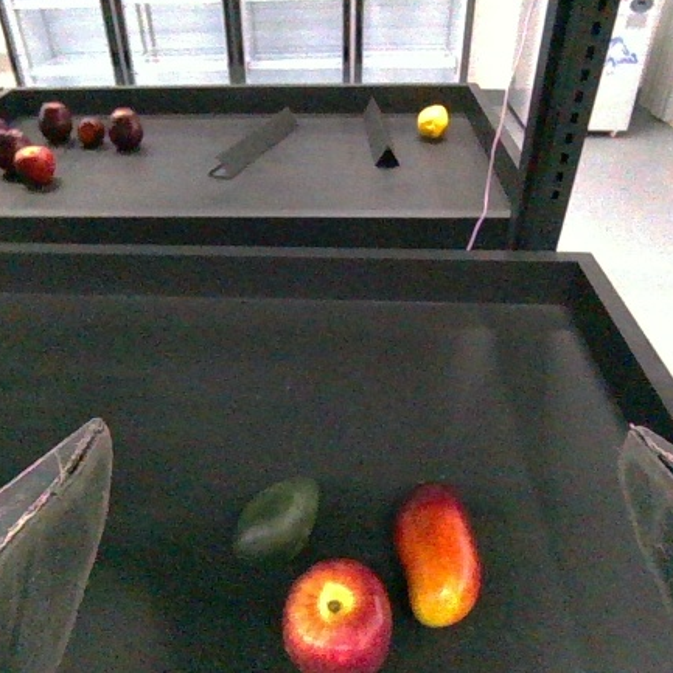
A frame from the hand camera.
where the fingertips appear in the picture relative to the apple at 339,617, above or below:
above
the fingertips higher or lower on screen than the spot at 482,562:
higher
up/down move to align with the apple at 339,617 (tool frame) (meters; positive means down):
0.326
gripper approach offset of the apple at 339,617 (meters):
0.183
